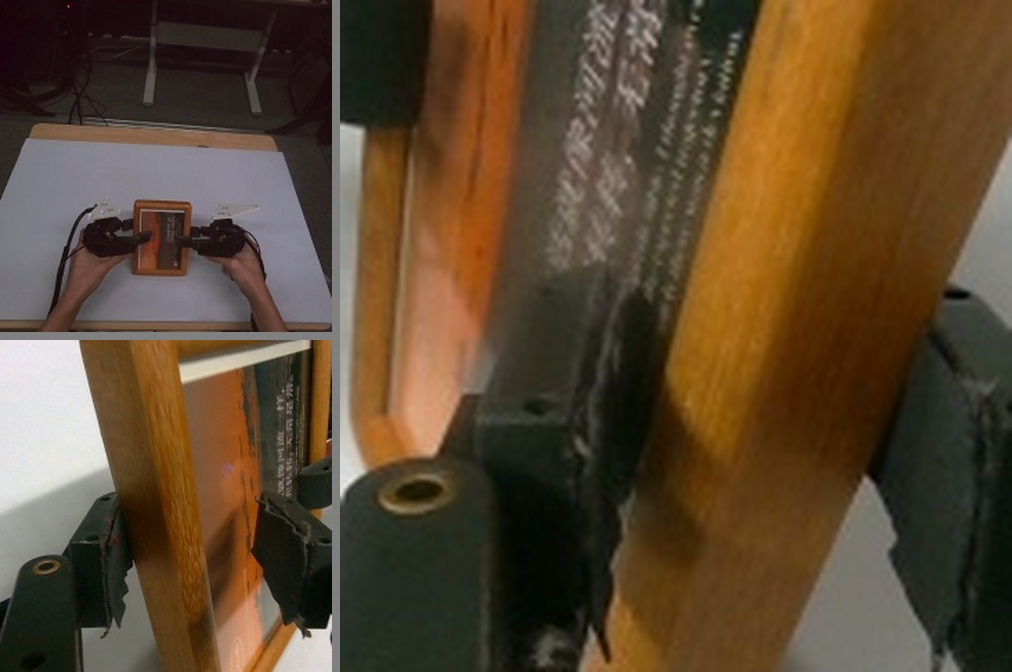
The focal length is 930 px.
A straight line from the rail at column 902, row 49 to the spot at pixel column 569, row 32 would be 4 cm long.
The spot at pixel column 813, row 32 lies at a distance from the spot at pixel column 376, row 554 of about 5 cm.
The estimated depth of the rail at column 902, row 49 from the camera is 6 cm.
